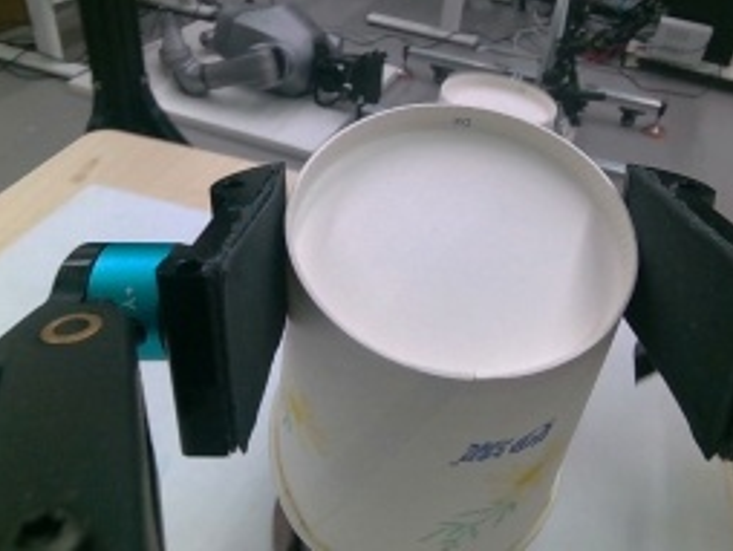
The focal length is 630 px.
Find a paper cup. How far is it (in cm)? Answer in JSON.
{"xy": [463, 240], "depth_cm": 8.9}
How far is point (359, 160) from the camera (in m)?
0.097
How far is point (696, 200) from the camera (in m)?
0.090
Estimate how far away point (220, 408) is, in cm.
7.6
